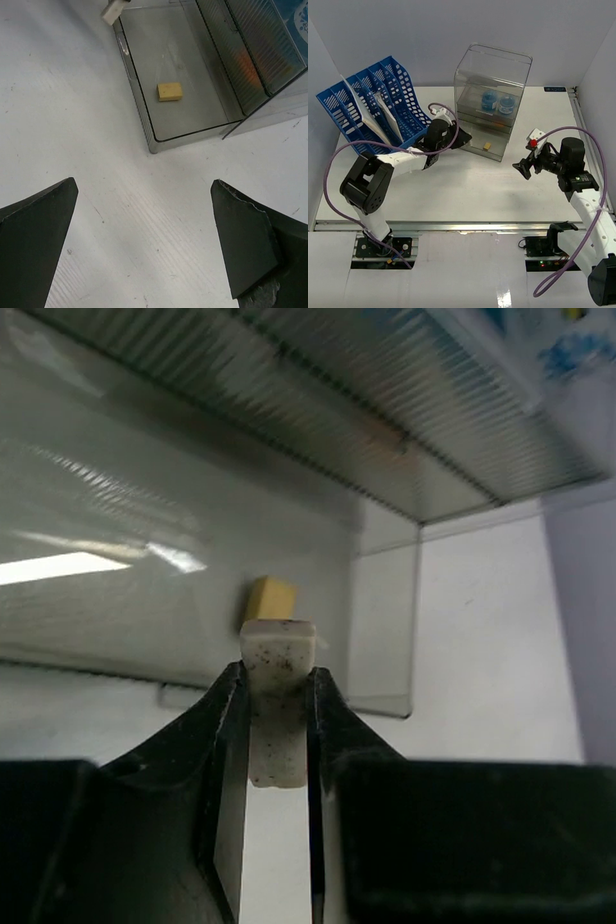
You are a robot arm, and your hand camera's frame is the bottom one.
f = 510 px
> What's the depth to the small off-white speckled block at (x=280, y=648) (cm)? No need to be exact. Just the number.
12
> Find out if the yellow block at (x=271, y=595) is farther than 10 cm from the camera
Return a boolean.
True
> depth of the surface at (x=326, y=507)
Give it in cm. No need to be exact. Just the number.
34
> From this vantage point, how far off is the surface at (x=220, y=641) (cm)? No need to be exact. Just the number.
27
> Between the surface at (x=165, y=648) and the surface at (x=472, y=598), which is further from where the shot was taken?
surface at (x=472, y=598)
